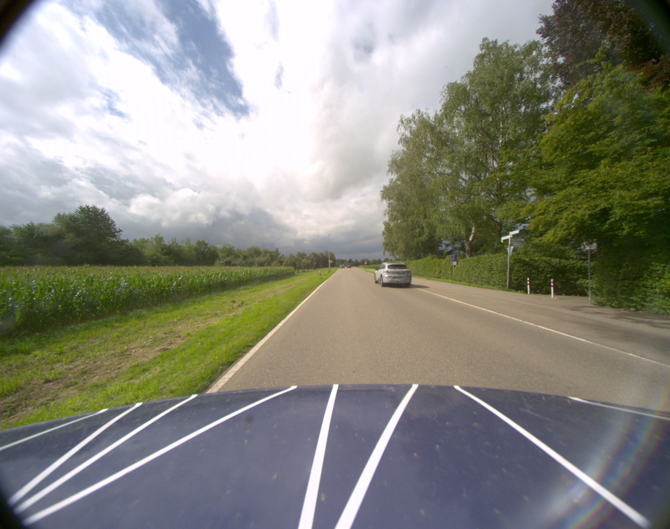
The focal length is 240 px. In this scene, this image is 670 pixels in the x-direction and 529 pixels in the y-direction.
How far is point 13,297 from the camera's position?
663 centimetres

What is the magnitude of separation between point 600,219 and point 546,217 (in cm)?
143

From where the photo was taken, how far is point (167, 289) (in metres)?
11.8

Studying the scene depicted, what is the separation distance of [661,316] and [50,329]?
19.0m

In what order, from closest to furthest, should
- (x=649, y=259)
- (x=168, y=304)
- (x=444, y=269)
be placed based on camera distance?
(x=649, y=259) < (x=168, y=304) < (x=444, y=269)

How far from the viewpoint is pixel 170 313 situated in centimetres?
984

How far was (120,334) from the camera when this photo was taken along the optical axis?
698 cm

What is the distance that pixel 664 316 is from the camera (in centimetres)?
732

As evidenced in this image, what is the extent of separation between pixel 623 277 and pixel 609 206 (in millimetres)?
2780

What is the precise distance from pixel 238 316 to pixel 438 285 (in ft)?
53.7

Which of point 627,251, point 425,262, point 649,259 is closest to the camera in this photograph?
point 649,259

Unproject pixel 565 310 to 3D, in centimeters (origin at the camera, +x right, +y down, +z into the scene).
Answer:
(847, 160, 870)

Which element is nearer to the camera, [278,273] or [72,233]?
[278,273]

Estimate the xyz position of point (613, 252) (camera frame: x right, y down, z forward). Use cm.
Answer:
(1017, -55, 863)

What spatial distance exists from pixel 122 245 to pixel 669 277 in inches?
2609

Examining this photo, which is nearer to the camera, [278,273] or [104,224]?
[278,273]

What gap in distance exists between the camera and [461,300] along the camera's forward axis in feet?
34.9

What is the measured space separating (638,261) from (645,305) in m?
1.49

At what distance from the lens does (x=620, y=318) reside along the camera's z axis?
298 inches

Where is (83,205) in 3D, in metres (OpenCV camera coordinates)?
(-47.19, -11.45, 43.96)

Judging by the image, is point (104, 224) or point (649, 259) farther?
point (104, 224)

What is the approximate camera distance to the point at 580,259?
50.6ft

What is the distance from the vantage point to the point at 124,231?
47930 millimetres
